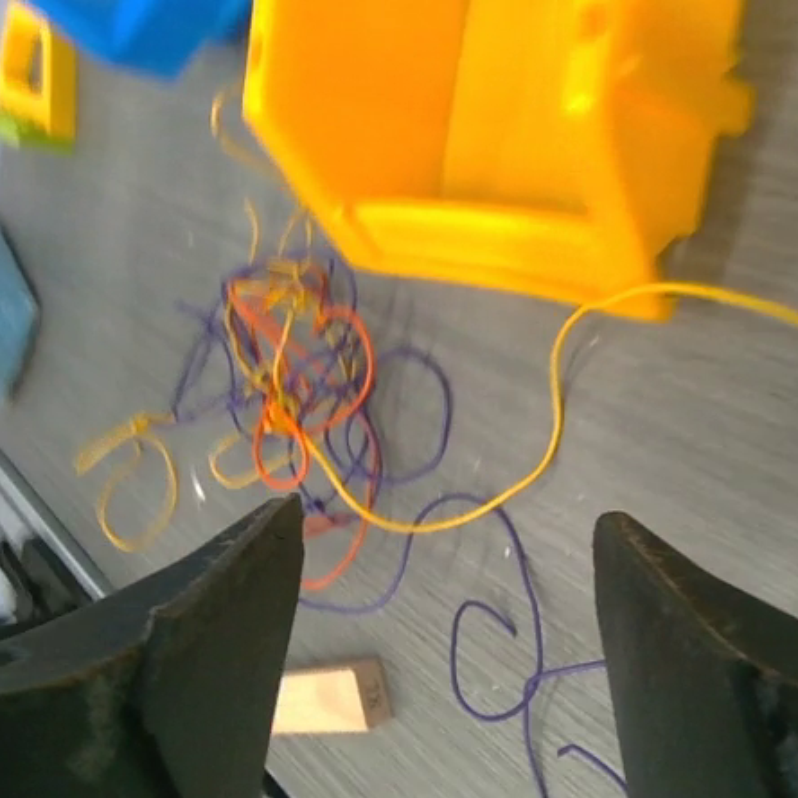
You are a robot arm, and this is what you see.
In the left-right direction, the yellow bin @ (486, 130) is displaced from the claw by 1.1 cm right.
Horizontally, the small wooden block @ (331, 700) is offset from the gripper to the left.
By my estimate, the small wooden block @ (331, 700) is 31.6 cm from the camera.
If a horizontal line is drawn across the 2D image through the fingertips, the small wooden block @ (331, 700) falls below it.
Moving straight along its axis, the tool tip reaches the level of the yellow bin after 16.5 cm.
